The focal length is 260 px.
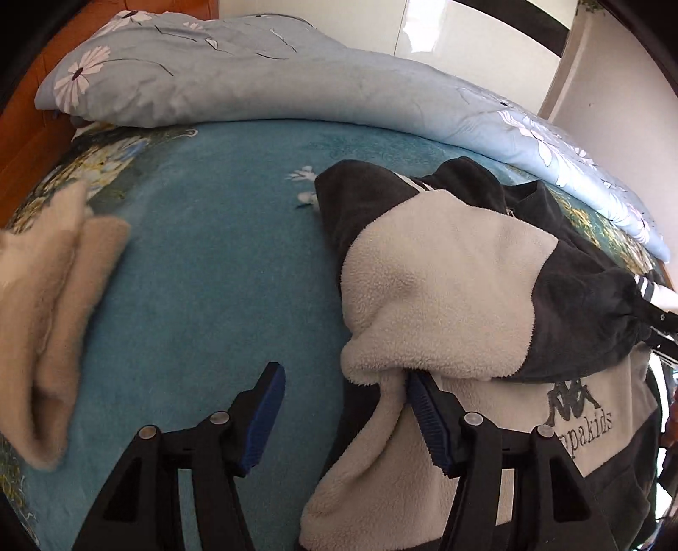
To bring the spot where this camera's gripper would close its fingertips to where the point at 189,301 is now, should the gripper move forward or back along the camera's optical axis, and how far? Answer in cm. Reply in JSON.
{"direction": "forward", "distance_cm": 2.2}

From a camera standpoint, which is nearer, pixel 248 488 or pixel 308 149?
pixel 248 488

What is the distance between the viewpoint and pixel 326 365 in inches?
5.65

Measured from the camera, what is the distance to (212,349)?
139mm

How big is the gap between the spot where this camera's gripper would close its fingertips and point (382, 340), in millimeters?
32

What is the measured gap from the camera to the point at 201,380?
0.128m

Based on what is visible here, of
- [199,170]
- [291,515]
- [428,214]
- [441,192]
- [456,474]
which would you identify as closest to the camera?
[456,474]

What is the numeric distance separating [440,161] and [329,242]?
21.9 cm

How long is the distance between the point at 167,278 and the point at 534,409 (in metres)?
0.270

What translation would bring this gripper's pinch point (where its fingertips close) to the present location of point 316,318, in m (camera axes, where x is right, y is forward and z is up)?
(-0.016, 0.028, 0.022)

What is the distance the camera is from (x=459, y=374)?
4.27 inches

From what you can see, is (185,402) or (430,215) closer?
(185,402)

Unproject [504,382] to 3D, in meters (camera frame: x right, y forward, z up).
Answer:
(0.098, 0.128, -0.051)

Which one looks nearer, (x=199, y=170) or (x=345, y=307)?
(x=345, y=307)

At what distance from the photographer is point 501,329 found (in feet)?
0.378

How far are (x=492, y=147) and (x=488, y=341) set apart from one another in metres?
0.360

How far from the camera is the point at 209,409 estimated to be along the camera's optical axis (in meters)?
0.120

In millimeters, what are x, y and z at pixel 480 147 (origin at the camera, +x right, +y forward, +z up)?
(213, 307, 234)

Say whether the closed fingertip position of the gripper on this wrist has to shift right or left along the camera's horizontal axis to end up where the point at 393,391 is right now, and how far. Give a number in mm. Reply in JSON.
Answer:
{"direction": "right", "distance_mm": 23}

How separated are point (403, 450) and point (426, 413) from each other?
1.08 inches

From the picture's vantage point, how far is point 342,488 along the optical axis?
0.092 m

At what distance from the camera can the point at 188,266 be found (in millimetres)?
167

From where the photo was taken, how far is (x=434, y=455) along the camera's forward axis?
0.236ft

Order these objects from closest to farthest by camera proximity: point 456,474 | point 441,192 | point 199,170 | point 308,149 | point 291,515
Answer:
point 456,474 → point 291,515 → point 441,192 → point 199,170 → point 308,149

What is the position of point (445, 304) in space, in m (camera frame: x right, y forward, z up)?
(0.047, 0.112, -0.002)

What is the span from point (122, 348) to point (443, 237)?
0.220m

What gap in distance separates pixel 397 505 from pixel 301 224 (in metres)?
0.197
